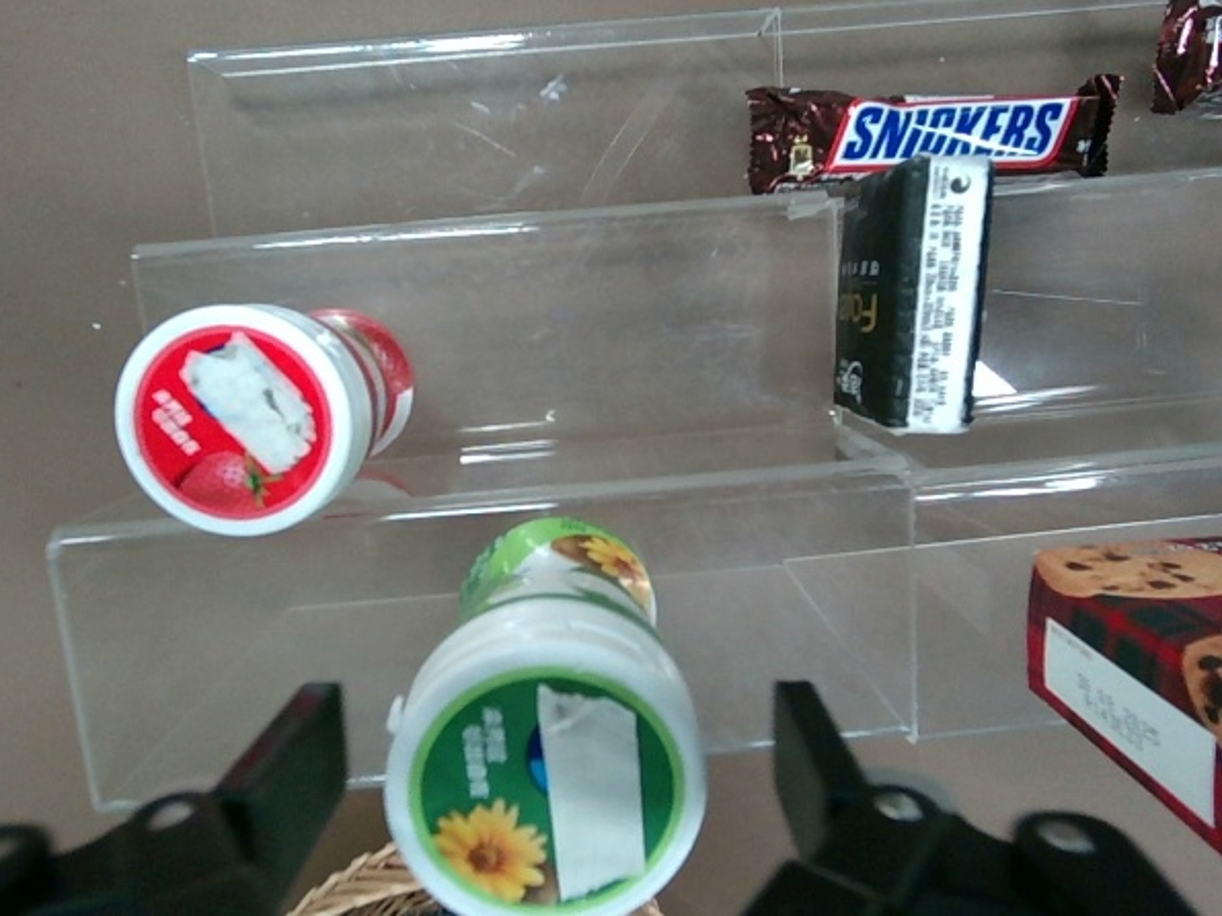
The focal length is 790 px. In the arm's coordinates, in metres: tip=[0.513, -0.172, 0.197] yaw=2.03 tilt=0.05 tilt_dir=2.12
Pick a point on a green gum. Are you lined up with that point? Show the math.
Green gum: pixel (551, 802)
Going straight down, the gripper lands at: (561, 696)
Offset right in the picture: about -0.002 m
Offset up in the picture: about -0.006 m
Picture right, in the arm's axes = (cos(yaw), sin(yaw)) = (cos(2.03), sin(2.03)) = (-0.443, 0.896)
Picture up, in the arm's axes = (-sin(yaw), cos(yaw)) = (-0.896, -0.443)
Move = offset right * picture right + offset up * picture up = -0.002 * (-0.443, 0.896) + (-0.006) * (-0.896, -0.443) = (0.006, 0.001) m
Goal = tip + move = (0.513, -0.172) + (0.006, 0.001) = (0.519, -0.171) m
Length of the move = sqrt(0.006^2 + 0.001^2) = 0.006 m
Lined up (within 0.02 m)? 0.006 < 0.02, so yes
